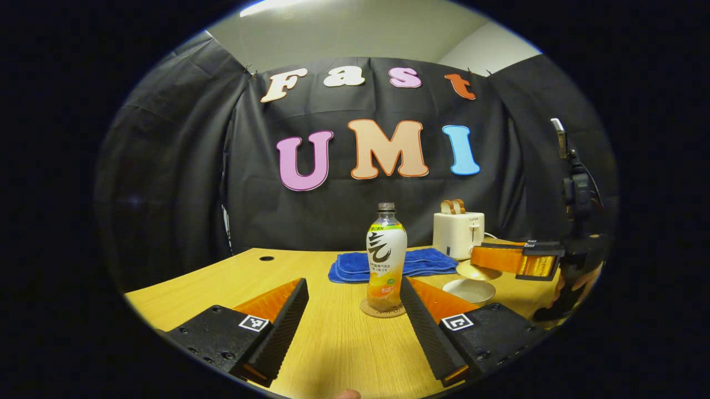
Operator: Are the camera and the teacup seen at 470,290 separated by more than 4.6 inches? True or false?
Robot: True.
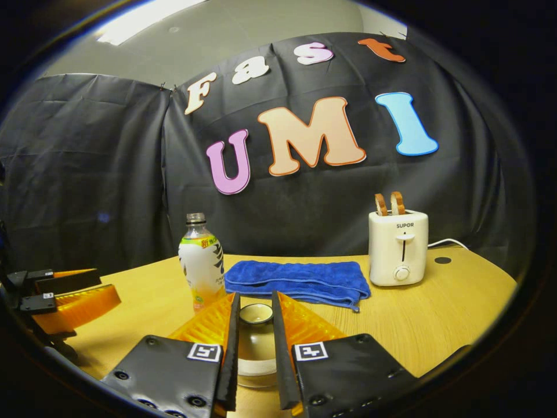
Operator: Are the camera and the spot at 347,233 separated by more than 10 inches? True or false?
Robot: True.
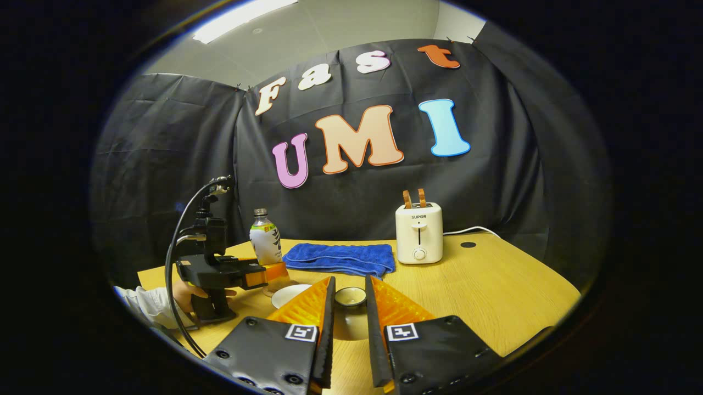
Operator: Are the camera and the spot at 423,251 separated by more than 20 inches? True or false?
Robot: False.
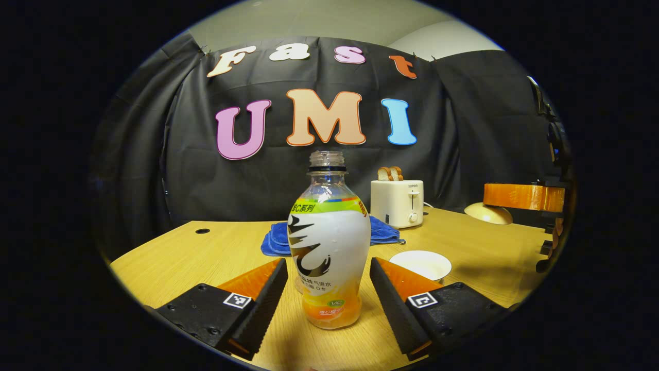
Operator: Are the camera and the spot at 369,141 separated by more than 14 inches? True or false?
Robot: True.
